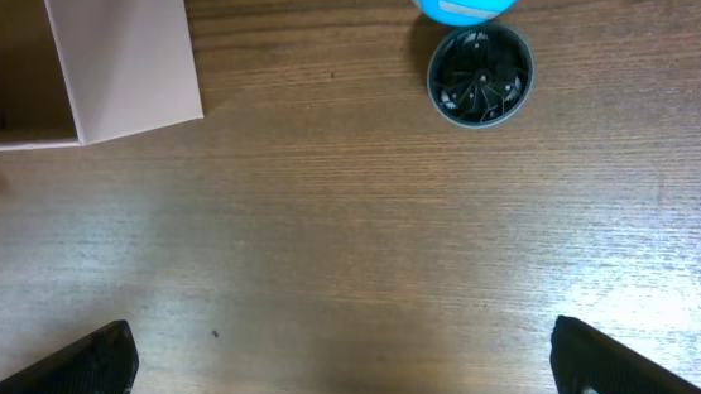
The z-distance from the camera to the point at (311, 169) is 26.9 centimeters.
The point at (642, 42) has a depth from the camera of 21.6 centimeters.
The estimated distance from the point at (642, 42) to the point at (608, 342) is 20.2 centimeters.
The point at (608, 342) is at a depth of 7.9 centimeters.
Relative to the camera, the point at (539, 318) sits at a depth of 27.4 centimeters.
